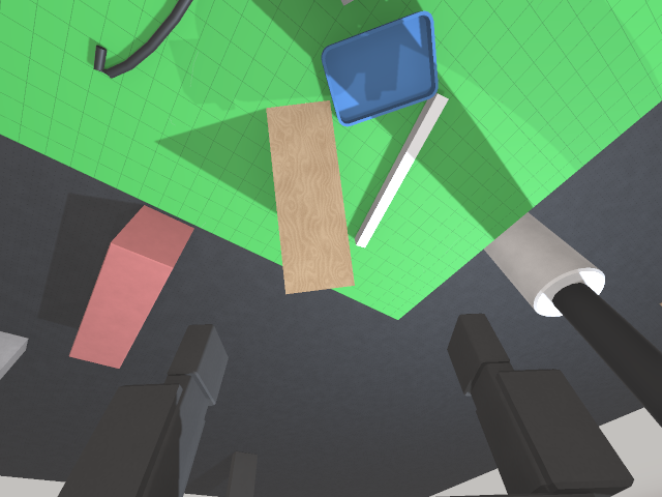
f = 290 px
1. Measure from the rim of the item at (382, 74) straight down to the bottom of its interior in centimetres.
0.9
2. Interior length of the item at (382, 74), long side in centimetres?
7.8
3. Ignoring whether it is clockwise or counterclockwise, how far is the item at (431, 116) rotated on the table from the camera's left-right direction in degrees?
68
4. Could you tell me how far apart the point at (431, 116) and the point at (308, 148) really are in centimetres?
10.7
